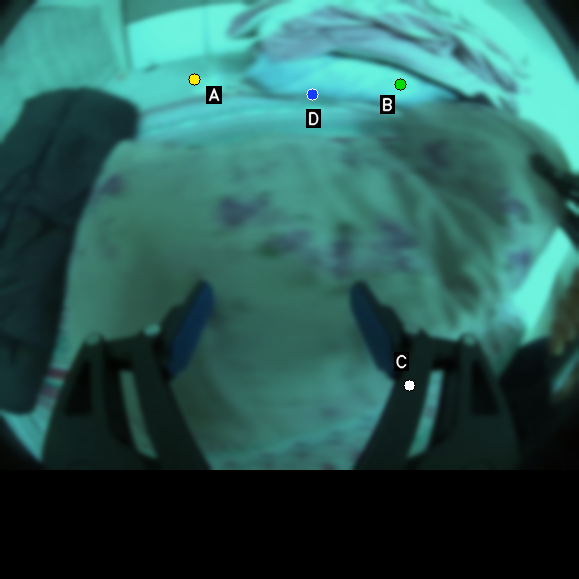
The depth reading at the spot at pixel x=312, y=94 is 437 mm.
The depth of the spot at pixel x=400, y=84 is 390 mm.
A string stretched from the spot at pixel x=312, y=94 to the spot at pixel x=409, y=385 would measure 535 mm.
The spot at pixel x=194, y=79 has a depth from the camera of 686 mm.
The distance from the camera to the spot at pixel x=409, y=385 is 45 mm.
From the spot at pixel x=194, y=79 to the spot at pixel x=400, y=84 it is 755 mm.
